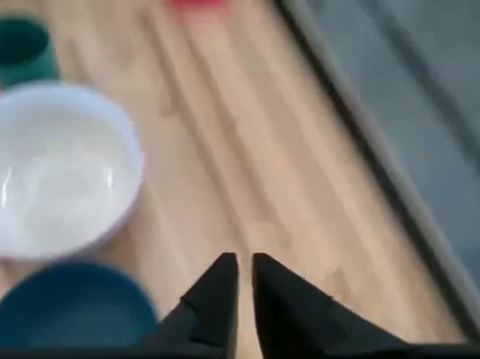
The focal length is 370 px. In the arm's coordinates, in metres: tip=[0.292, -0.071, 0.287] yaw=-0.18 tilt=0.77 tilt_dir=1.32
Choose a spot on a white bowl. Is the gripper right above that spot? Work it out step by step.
White bowl: pixel (43, 160)
Spot straight below the gripper: (202, 339)
Offset right in the picture ≈ -0.181 m
Offset up in the picture ≈ 0.184 m
Picture right, in the arm's axes = (cos(yaw), sin(yaw)) = (cos(-0.18), sin(-0.18)) = (0.984, -0.179)
Picture up, in the arm's axes = (-sin(yaw), cos(yaw)) = (0.179, 0.984)
Move = offset right · picture right + offset up · picture up = -0.181 · (0.984, -0.179) + 0.184 · (0.179, 0.984) = (-0.145, 0.213) m
Goal = tip + move = (0.292, -0.071) + (-0.145, 0.213) = (0.147, 0.142) m
Distance to move = √((-0.145)² + 0.213²) = 0.258 m
Lined up (within 0.02 m)? 0.258 ≥ 0.02, so no
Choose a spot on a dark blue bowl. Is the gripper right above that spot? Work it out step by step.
Dark blue bowl: pixel (78, 305)
Spot straight below the gripper: (202, 339)
Offset right in the picture ≈ -0.121 m
Offset up in the picture ≈ 0.028 m
Picture right, in the arm's axes = (cos(yaw), sin(yaw)) = (cos(-0.18), sin(-0.18)) = (0.984, -0.179)
Picture up, in the arm's axes = (-sin(yaw), cos(yaw)) = (0.179, 0.984)
Move = offset right · picture right + offset up · picture up = -0.121 · (0.984, -0.179) + 0.028 · (0.179, 0.984) = (-0.114, 0.049) m
Goal = tip + move = (0.292, -0.071) + (-0.114, 0.049) = (0.178, -0.022) m
Distance to move = √((-0.114)² + 0.049²) = 0.124 m
Lined up (within 0.02 m)? 0.124 ≥ 0.02, so no
